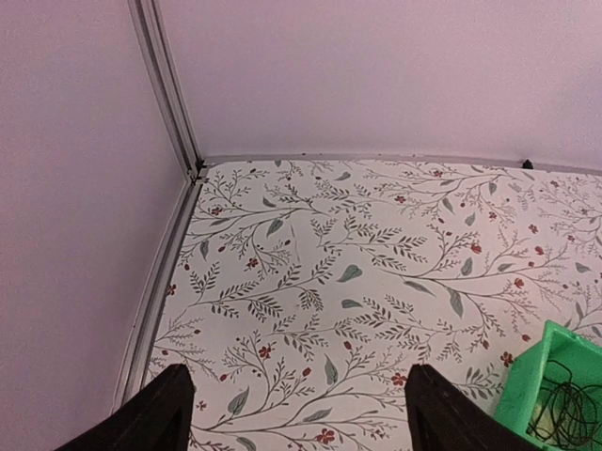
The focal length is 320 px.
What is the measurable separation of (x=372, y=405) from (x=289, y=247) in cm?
21.0

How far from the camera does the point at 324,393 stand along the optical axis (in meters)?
0.279

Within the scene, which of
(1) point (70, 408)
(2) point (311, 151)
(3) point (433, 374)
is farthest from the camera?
(2) point (311, 151)

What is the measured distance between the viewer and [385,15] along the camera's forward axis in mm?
351

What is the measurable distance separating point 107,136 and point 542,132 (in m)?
0.678

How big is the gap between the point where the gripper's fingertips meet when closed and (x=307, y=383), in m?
0.222

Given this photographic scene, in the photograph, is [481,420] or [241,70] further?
[241,70]

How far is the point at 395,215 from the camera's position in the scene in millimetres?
420

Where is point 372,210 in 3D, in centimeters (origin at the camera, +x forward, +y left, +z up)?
(42.7, -10.0, 1.4)

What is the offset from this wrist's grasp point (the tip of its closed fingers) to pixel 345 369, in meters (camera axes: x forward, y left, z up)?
(0.200, -0.047, -0.096)

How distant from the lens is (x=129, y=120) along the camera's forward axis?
367mm

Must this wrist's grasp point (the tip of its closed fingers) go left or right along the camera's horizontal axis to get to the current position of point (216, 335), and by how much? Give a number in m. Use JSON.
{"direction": "left", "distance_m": 0.088}

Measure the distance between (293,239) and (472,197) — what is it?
27.4 centimetres

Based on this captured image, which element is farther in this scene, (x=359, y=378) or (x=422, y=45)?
(x=422, y=45)

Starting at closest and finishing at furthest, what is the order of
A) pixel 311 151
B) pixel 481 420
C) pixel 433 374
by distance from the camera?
pixel 481 420, pixel 433 374, pixel 311 151

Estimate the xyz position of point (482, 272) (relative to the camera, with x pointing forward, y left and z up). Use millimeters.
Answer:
(351, -229, -63)

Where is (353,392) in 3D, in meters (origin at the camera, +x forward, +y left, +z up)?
(0.278, -0.053, -0.166)

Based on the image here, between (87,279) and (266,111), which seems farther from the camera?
(266,111)

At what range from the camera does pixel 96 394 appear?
10.86 inches

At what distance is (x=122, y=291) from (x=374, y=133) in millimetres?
439

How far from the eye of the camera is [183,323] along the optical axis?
335 mm

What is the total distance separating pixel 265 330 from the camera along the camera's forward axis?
327 millimetres

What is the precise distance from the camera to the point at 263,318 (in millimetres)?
337

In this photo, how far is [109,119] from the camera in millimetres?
325

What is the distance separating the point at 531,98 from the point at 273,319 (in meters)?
0.519

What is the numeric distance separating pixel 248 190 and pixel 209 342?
0.758 feet

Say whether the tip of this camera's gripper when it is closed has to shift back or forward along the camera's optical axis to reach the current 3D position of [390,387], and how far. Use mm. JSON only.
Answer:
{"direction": "forward", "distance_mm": 183}
